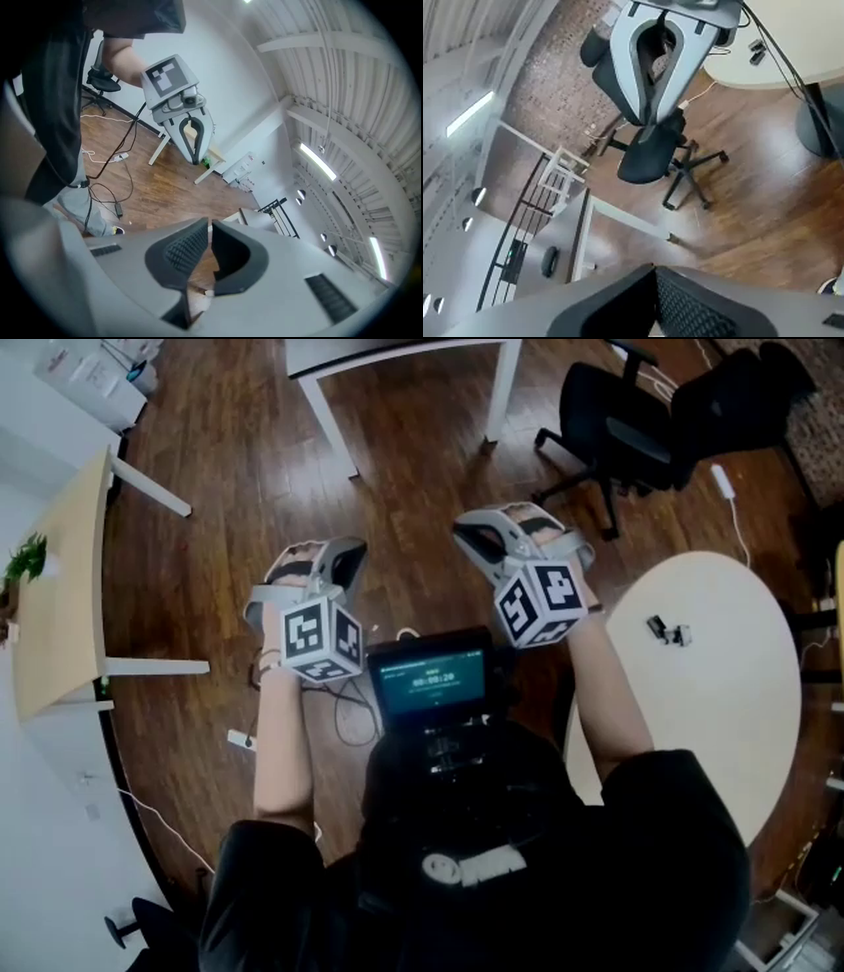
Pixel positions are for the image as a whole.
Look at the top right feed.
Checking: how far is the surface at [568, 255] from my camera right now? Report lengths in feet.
2.7 feet
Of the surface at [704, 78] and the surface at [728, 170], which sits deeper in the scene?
the surface at [704, 78]
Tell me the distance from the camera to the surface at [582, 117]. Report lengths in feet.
13.8 feet
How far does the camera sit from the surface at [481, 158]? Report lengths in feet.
16.5 feet
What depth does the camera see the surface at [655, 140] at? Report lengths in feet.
3.8 feet
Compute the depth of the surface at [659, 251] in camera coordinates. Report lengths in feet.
4.7 feet
